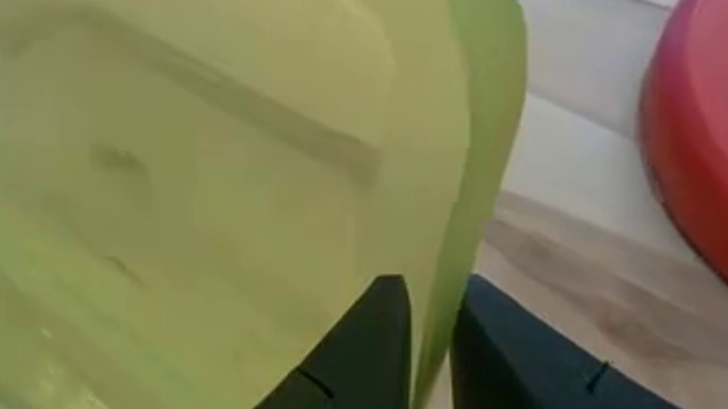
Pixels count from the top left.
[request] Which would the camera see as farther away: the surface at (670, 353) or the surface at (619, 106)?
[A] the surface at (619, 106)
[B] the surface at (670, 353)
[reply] [A]
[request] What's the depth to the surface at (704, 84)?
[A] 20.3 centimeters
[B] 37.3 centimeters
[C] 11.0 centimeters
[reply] [A]
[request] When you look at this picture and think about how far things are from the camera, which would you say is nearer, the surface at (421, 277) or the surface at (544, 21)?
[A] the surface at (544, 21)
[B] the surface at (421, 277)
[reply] [B]
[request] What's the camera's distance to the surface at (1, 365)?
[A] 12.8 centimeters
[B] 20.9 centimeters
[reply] [B]
